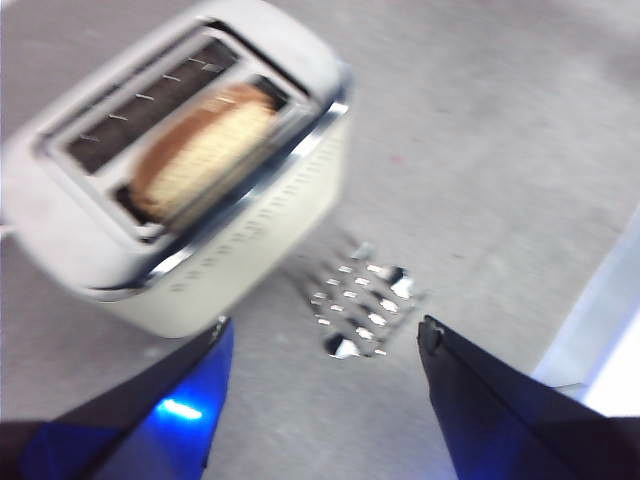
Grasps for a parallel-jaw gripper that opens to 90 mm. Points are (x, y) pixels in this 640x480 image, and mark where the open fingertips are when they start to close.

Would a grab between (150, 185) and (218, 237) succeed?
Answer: No

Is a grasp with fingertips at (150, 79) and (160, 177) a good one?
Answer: No

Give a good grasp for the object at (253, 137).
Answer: [[181, 107], [212, 206]]

